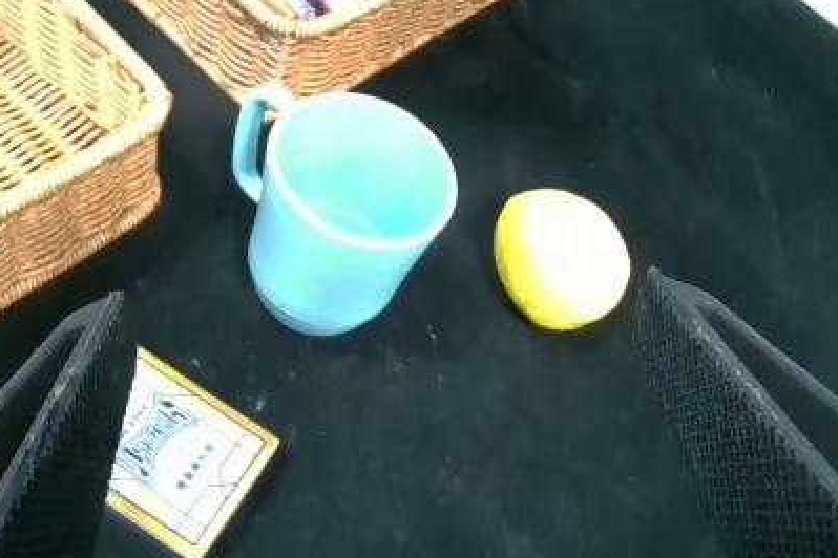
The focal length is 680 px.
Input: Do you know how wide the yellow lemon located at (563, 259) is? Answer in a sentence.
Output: My estimate is 6.8 cm.
